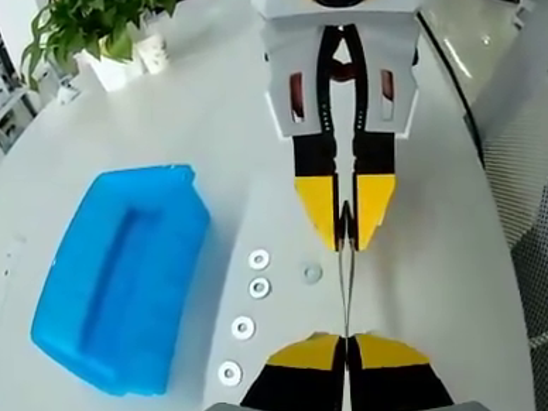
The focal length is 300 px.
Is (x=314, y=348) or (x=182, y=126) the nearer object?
(x=314, y=348)

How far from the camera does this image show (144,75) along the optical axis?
1.843ft

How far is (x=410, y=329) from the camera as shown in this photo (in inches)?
6.06

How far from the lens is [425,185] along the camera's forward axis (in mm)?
215

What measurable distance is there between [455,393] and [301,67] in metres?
0.201

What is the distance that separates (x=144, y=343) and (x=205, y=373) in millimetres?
44

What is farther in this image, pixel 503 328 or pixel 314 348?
pixel 503 328

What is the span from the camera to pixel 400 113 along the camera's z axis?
13.7 cm

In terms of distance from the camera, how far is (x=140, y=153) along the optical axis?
1.162ft

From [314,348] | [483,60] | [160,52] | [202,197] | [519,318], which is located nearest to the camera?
[314,348]

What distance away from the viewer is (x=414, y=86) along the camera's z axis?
132 millimetres

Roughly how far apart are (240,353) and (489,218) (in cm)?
20.1

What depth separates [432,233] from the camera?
0.616 feet

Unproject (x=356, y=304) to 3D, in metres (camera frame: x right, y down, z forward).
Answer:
(0.049, 0.062, 0.174)

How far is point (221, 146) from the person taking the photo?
31.3 cm

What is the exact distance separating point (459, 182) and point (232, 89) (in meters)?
0.316

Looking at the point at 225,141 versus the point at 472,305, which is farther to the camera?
the point at 225,141

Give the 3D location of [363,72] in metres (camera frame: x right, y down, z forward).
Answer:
(0.044, -0.069, 0.139)

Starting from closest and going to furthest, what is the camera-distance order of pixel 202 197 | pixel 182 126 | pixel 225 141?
pixel 202 197 → pixel 225 141 → pixel 182 126

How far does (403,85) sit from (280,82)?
6.4 centimetres

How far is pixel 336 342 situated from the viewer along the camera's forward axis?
0.338 ft

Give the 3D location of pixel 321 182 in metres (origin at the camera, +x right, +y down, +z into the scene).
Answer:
(0.025, -0.012, 0.155)

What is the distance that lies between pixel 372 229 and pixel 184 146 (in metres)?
0.251
